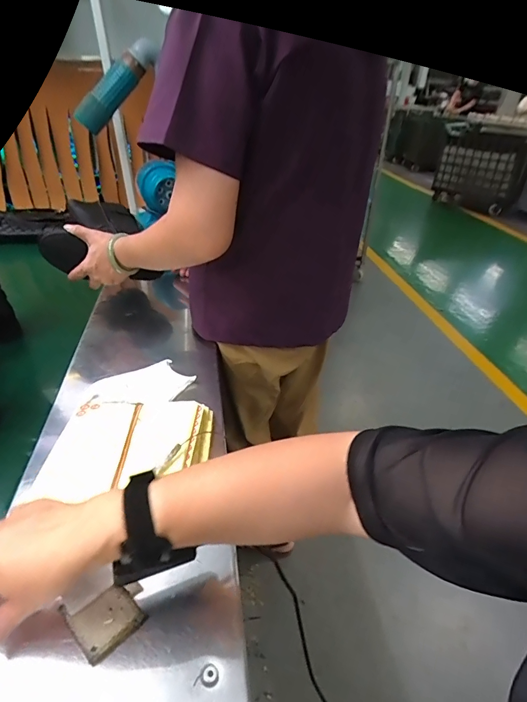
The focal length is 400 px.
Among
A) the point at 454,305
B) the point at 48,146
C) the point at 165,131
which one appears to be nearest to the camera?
the point at 165,131

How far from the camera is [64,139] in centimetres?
122.6

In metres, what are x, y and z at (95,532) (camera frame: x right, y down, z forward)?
(-0.124, 0.133, 0.292)

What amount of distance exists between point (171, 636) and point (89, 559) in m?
0.12

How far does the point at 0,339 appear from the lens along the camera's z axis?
731mm

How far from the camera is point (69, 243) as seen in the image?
0.71 metres

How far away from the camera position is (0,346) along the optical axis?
72.8 cm

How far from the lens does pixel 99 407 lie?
541 millimetres

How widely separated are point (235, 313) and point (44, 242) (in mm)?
360

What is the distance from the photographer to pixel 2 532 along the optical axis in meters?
0.31

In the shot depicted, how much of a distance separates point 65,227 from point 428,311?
2364 millimetres

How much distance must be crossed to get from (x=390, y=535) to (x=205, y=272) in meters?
0.49

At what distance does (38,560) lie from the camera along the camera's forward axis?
29.0 centimetres

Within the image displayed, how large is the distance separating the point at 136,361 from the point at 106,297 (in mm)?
177

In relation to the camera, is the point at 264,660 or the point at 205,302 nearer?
the point at 205,302

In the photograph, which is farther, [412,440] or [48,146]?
[48,146]

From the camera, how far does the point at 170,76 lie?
464 mm

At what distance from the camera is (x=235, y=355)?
726mm

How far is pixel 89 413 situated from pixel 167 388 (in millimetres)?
117

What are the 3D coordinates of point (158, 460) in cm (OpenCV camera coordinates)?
(-12.7, 13.3, 48.2)

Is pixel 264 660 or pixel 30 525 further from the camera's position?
pixel 264 660

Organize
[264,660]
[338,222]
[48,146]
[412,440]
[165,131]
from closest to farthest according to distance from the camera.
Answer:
1. [412,440]
2. [165,131]
3. [338,222]
4. [264,660]
5. [48,146]

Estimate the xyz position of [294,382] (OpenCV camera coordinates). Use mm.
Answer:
(76, 77, 965)
